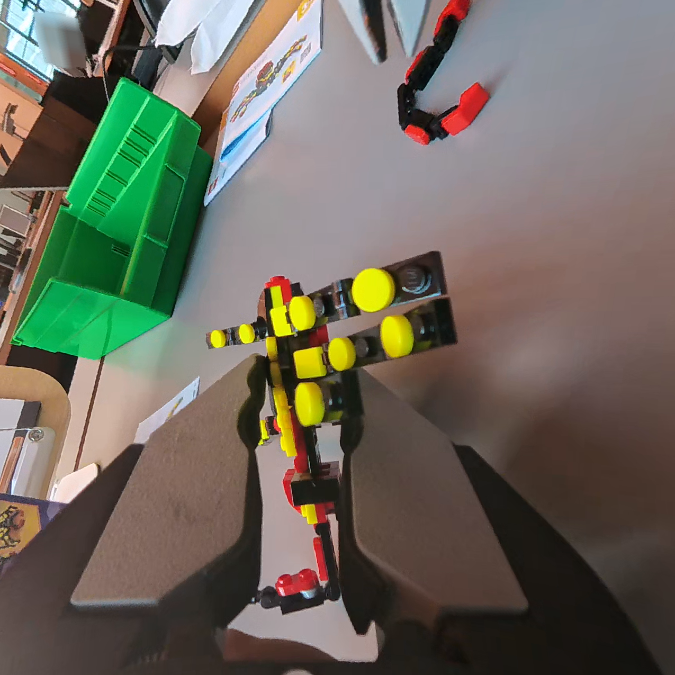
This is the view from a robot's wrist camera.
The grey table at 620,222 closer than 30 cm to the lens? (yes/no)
yes

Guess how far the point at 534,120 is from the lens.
17.7 cm

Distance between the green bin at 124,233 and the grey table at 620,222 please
63.2 cm

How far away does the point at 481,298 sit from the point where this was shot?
16.0 cm

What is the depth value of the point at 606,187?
14.5 cm

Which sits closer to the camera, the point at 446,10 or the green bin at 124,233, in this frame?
the point at 446,10

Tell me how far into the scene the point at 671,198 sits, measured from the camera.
13.0 cm

